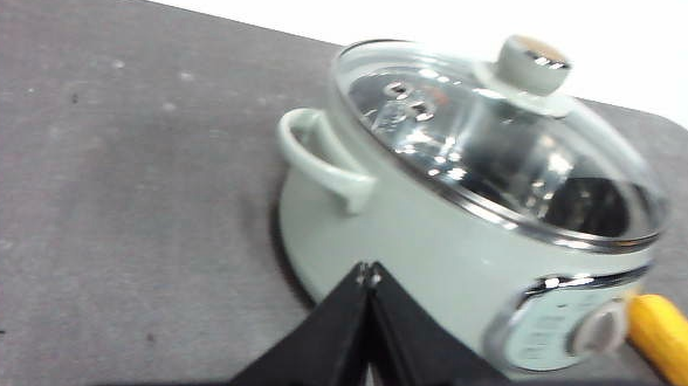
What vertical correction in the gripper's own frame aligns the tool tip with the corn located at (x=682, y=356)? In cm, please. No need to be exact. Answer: Down 20 centimetres
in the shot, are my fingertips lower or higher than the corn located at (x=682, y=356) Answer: Higher
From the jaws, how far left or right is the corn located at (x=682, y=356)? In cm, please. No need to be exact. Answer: Right 24 centimetres
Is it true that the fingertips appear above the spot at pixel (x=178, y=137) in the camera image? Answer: No
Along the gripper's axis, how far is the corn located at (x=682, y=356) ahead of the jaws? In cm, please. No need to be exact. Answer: About 22 centimetres
